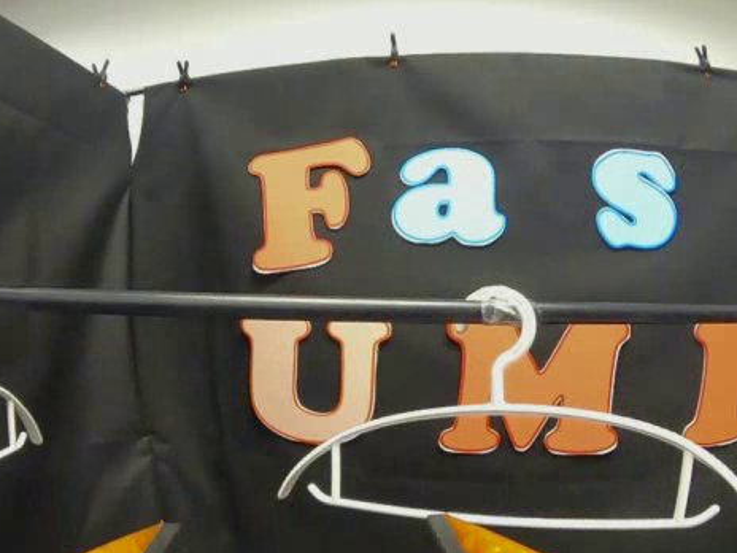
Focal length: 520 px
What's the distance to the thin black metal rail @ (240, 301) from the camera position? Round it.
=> 13 inches
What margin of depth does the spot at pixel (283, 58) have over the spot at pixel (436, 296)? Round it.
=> 9 inches
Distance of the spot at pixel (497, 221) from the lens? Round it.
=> 42 inches
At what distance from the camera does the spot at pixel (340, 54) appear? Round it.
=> 49 inches
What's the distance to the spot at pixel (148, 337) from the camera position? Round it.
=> 45 inches
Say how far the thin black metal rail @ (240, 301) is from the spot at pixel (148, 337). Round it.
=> 37 inches
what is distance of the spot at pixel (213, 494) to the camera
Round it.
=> 43 inches
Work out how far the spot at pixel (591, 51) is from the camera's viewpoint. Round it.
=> 44 inches
